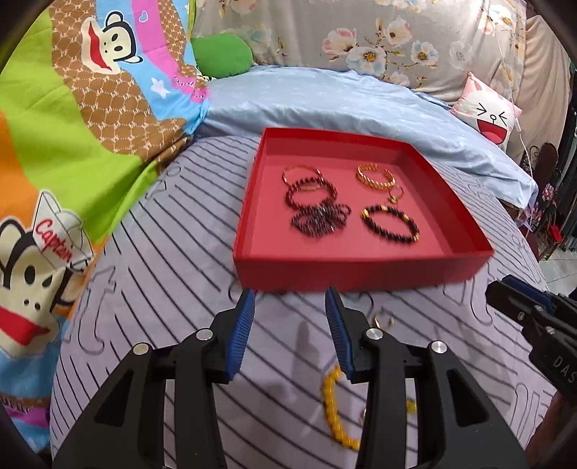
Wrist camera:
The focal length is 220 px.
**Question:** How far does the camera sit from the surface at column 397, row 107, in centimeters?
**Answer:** 57.7

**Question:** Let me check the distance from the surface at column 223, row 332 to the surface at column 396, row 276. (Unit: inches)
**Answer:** 5.4

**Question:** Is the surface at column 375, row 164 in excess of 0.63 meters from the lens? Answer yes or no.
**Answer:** no

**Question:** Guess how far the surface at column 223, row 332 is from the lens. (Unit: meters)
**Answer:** 0.081

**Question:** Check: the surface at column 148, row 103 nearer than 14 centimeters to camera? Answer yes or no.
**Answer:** no

